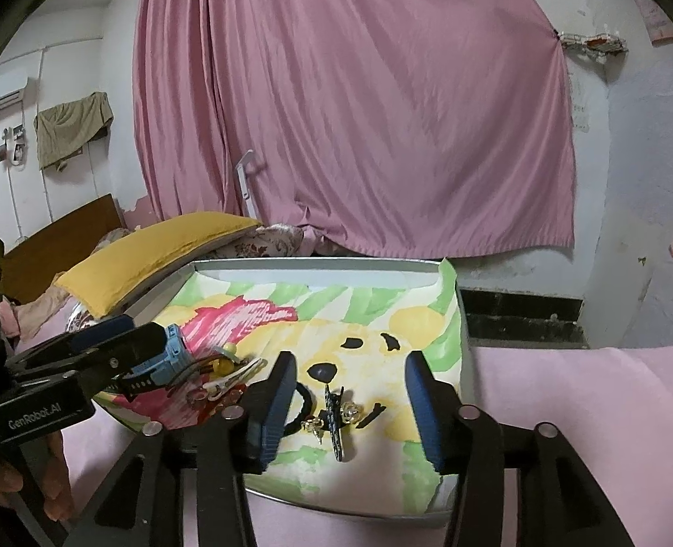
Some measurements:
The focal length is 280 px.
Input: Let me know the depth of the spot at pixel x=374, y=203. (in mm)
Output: 1236 mm
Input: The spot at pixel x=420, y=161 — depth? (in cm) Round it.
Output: 106 cm
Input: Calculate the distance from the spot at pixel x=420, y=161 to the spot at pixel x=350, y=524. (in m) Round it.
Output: 1.17 m
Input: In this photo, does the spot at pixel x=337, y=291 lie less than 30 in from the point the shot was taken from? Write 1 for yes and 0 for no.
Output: 1
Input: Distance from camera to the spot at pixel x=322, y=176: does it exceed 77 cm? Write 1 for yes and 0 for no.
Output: 1
